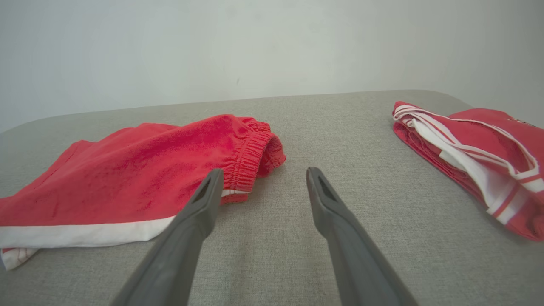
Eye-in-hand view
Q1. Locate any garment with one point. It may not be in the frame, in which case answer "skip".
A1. (140, 179)

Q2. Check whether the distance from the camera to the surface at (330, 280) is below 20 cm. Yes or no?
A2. Yes.

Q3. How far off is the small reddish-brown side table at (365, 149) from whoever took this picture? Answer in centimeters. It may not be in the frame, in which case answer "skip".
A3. skip

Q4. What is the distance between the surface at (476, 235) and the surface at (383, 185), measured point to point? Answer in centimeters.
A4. 7.9 cm.

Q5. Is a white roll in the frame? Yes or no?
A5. No.

